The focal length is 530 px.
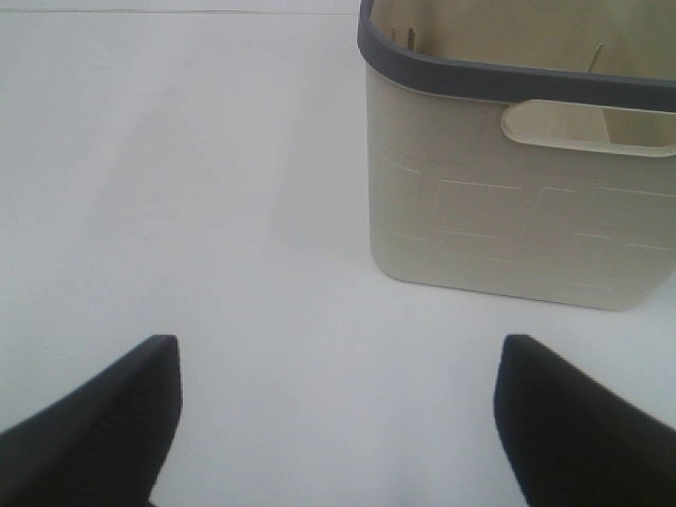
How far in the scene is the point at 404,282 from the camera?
42.0 cm

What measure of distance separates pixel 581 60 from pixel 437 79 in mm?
373

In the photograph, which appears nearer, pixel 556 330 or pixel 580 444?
pixel 580 444

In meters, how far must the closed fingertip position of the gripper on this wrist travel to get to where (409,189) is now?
0.221

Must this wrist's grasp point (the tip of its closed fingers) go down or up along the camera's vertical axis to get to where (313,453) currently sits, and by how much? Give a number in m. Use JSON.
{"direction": "down", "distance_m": 0.108}

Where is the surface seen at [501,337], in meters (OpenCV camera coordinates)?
(0.120, 0.076, 0.391)

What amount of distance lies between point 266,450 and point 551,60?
488 millimetres

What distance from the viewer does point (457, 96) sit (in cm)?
25.8

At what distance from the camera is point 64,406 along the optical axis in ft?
0.280

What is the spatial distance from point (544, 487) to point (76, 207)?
46.8 cm

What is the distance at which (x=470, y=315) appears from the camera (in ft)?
1.319

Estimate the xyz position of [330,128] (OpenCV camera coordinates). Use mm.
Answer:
(-8, -109, 543)

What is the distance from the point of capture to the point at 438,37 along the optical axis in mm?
580

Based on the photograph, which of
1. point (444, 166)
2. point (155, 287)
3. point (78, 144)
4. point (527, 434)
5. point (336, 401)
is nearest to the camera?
point (527, 434)

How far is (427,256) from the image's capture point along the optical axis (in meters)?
0.382

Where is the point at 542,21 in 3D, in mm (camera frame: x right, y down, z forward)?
(211, -221, 552)

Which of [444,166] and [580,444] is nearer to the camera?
[580,444]

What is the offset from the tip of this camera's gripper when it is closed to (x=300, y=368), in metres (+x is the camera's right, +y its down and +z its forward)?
(-0.027, 0.063, 0.255)

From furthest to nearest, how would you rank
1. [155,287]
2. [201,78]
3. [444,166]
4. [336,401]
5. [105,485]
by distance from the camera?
[201,78], [155,287], [336,401], [444,166], [105,485]

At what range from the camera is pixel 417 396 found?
14.24 inches

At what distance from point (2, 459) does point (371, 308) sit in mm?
343

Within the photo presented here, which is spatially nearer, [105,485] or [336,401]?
[105,485]

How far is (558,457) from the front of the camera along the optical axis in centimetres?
9.4

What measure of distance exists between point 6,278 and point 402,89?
1.161 ft

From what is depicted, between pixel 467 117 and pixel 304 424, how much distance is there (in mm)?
220

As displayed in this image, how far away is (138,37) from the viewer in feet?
2.134

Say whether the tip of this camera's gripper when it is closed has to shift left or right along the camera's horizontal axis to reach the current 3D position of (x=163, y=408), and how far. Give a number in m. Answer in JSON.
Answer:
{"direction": "left", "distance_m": 0.036}
